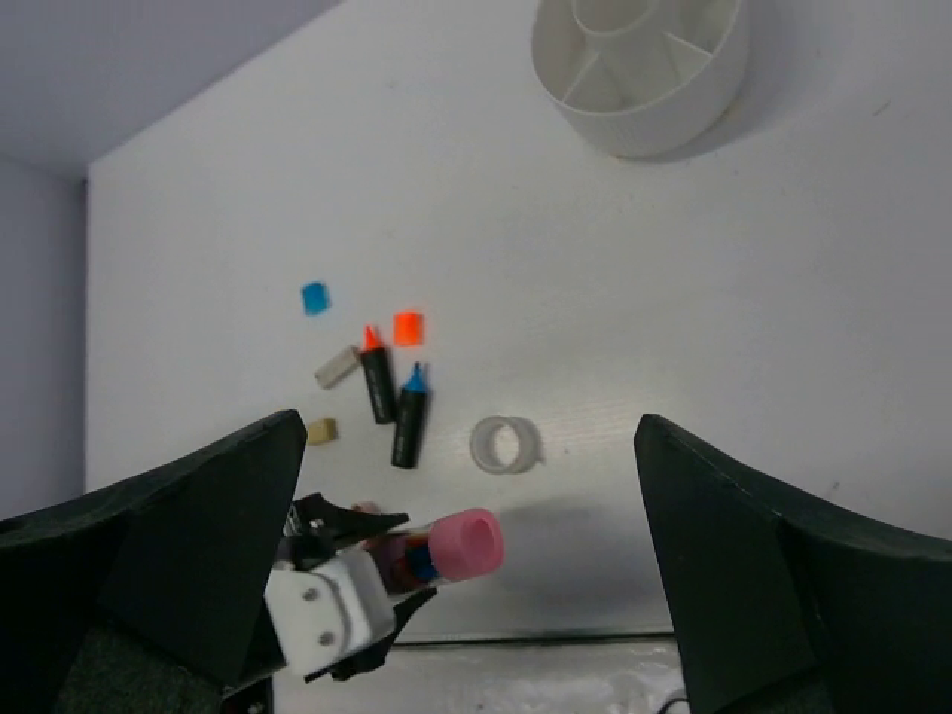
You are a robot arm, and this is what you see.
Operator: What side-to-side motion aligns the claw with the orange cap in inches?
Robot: Left by 2.8 inches
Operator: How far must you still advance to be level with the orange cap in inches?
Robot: 11.7 inches
